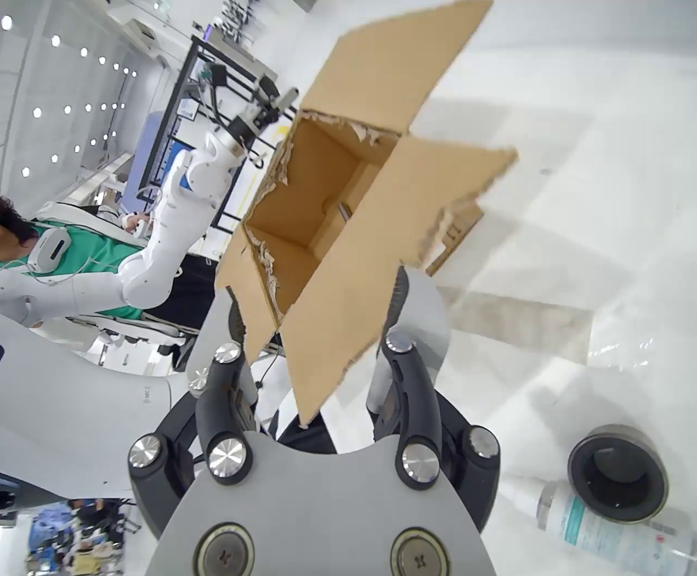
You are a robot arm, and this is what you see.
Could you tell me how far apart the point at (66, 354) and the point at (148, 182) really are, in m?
Around 1.205 meters.
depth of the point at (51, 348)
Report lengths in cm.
Around 37.2 centimeters.
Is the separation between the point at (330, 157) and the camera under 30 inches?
Yes.
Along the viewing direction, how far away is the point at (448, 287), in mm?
Around 344 millimeters.
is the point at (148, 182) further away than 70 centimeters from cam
Yes.
